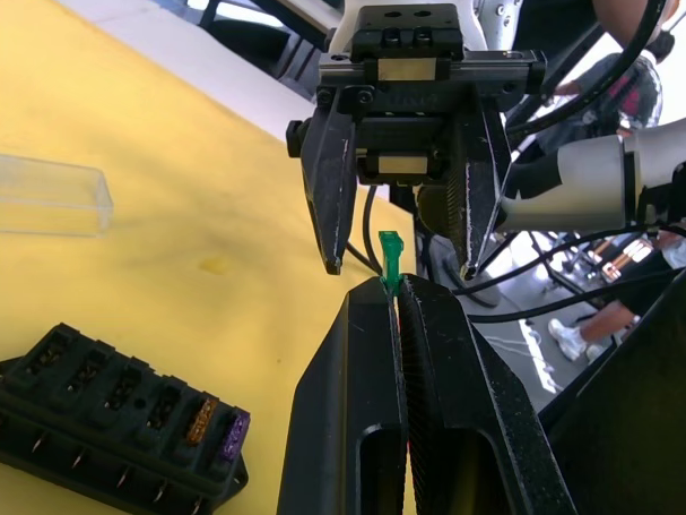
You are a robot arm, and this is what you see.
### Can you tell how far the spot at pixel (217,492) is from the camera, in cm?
Around 15.2 cm.

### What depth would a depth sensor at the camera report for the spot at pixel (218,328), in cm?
Around 23.7 cm.

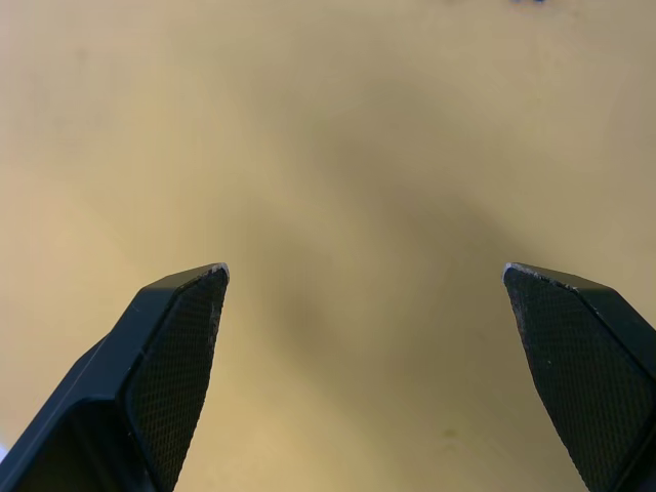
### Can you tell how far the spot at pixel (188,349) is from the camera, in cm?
Around 7.5 cm.

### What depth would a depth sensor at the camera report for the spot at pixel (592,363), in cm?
Around 6.8 cm.

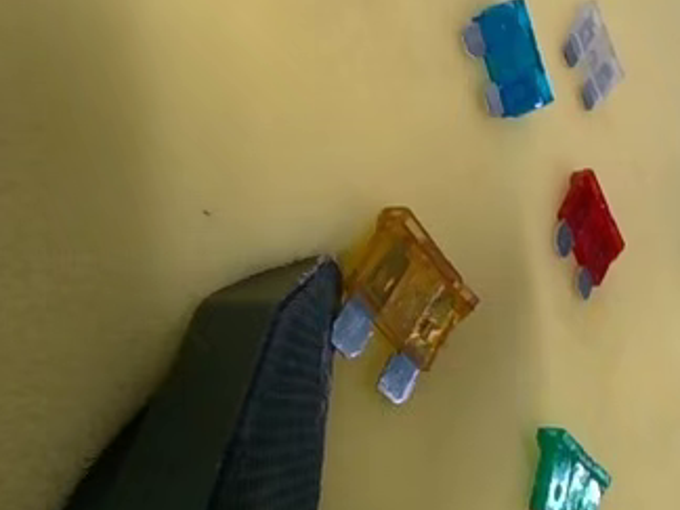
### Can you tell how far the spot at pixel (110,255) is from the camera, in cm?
Around 7.9 cm.

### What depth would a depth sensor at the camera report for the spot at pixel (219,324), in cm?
Around 7.7 cm.

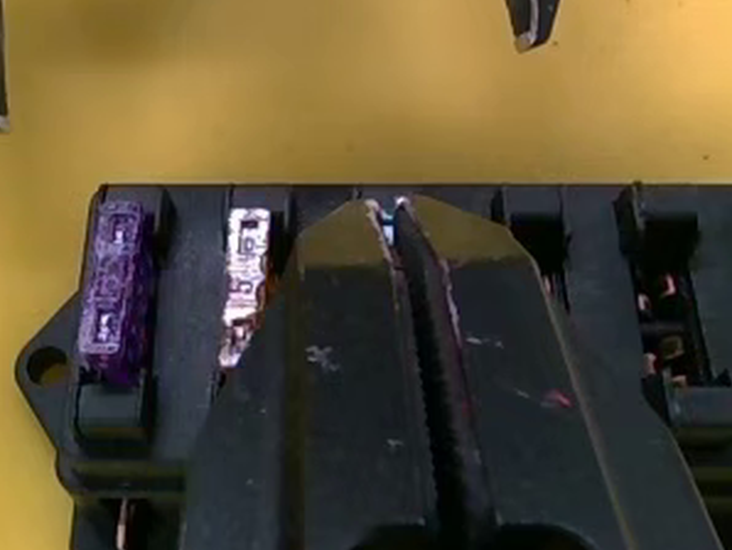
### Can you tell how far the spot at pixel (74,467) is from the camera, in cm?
Around 10.5 cm.

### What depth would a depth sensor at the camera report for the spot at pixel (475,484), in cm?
Around 6.3 cm.

